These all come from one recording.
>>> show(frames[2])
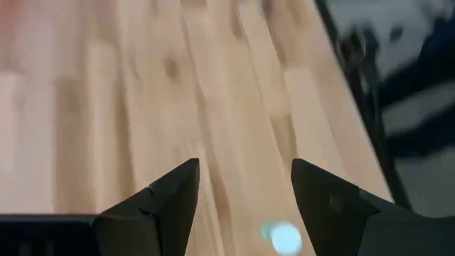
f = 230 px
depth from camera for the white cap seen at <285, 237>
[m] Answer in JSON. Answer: {"answer_m": 0.279}
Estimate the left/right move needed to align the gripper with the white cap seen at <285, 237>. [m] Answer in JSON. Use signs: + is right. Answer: {"right_m": 0.058}
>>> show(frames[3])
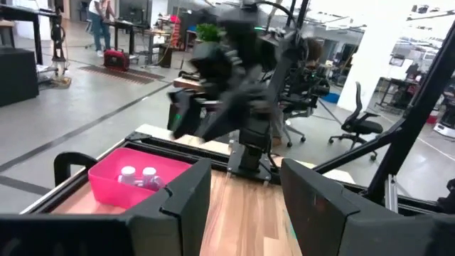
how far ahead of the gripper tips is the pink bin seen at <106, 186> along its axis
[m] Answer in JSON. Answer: {"answer_m": 0.289}
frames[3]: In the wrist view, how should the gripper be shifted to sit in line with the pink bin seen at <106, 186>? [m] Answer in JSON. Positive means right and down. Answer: {"right_m": -0.252, "down_m": 0.204}
